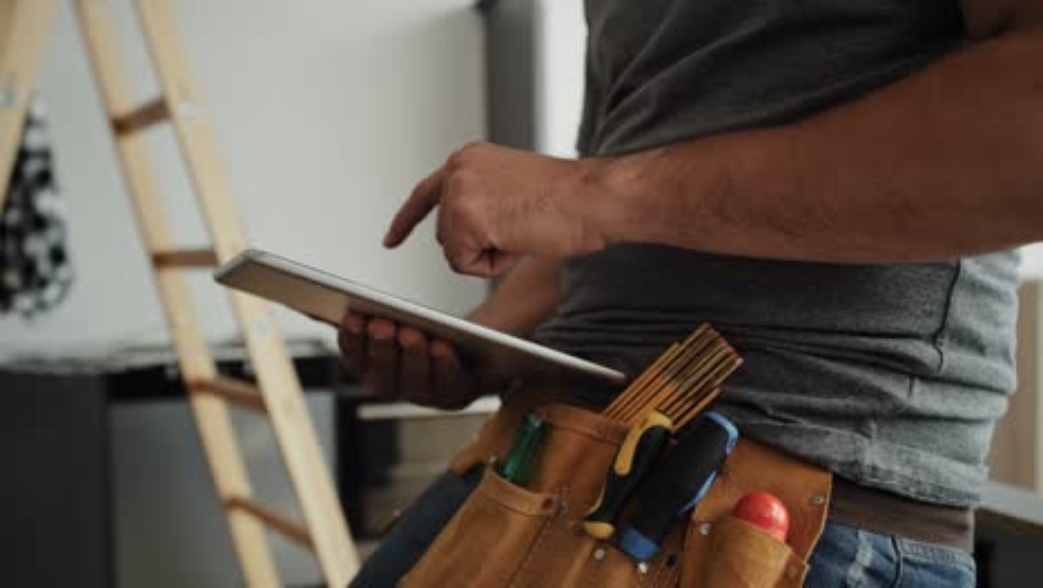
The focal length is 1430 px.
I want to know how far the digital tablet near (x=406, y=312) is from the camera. approx. 821 mm
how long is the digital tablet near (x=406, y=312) approx. 240 mm
